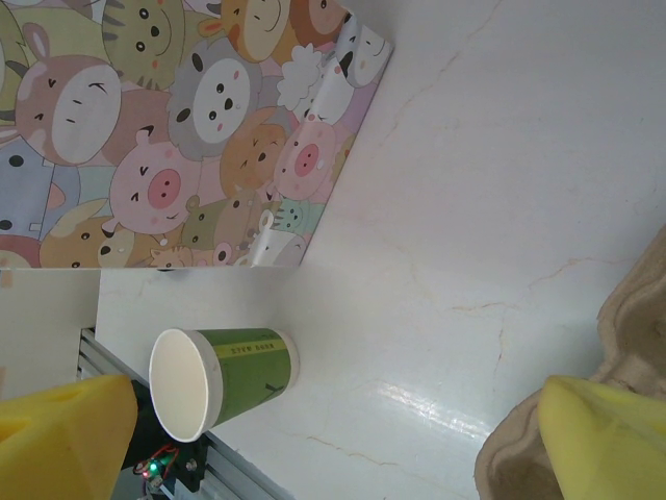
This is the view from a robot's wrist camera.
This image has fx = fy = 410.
Tell me the x, y, z offset in millimeters from the gripper's fingertips to the lidless green cup, along camera axes x right, y down, z forward. [-89, 58, 206]
To reach the brown pulp cup carrier, what x, y, z offset in millimeters should be added to the fingertip position? Axes are the camera's: x right, y down, z forward. [104, 94, 141]
